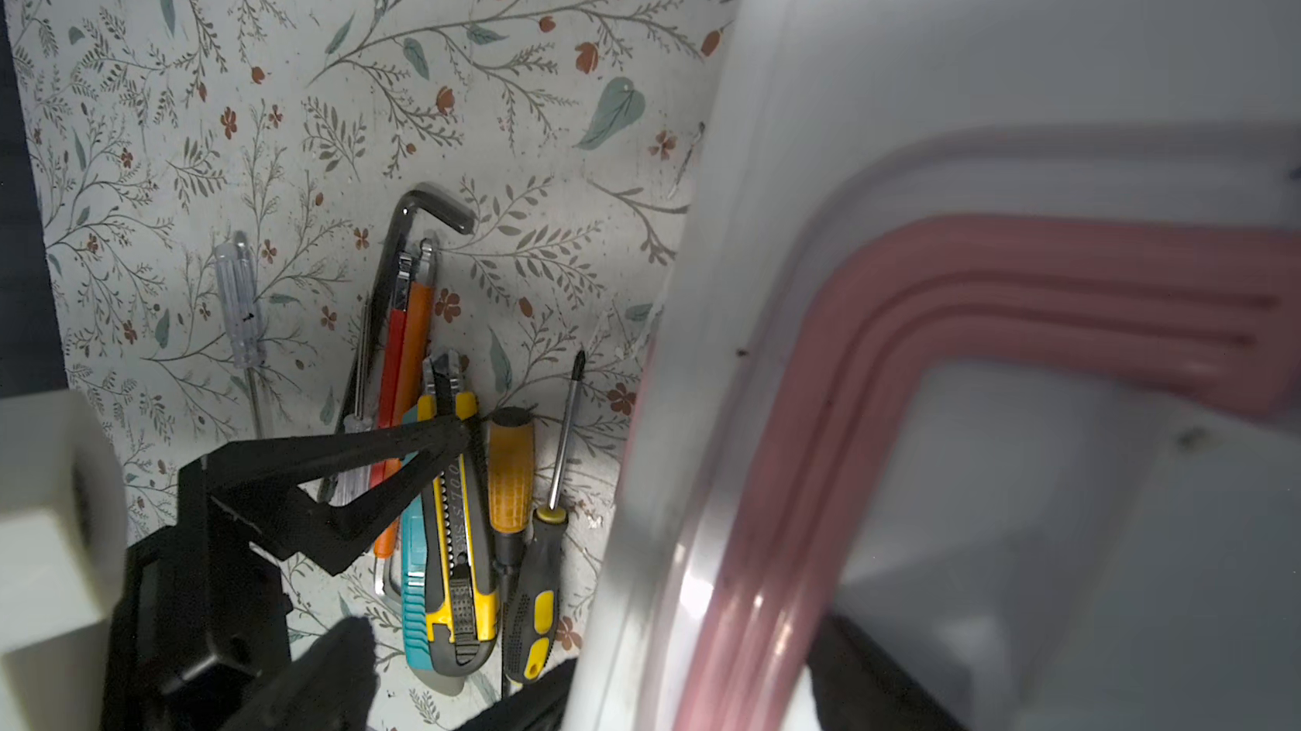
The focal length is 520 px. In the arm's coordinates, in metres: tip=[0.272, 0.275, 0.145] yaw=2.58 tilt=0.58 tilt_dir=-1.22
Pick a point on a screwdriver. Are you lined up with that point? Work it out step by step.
Screwdriver: pixel (538, 591)
Where the gripper would land: (626, 598)
Offset right in the image ≈ -0.089 m
Offset up in the image ≈ -0.077 m
Image right, in the arm's axes = (cos(yaw), sin(yaw)) = (cos(2.58), sin(2.58)) = (-0.846, 0.533)
Image up, in the arm's axes = (-sin(yaw), cos(yaw)) = (-0.533, -0.846)
Move = offset right × image right + offset up × image up = -0.089 × (-0.846, 0.533) + (-0.077) × (-0.533, -0.846) = (0.116, 0.018) m
New position = tip + move = (0.272, 0.275) + (0.116, 0.018) = (0.388, 0.293) m
Length of the move = √(0.116² + 0.018²) = 0.117 m
Lined up (within 0.02 m)? 0.117 ≥ 0.02, so no
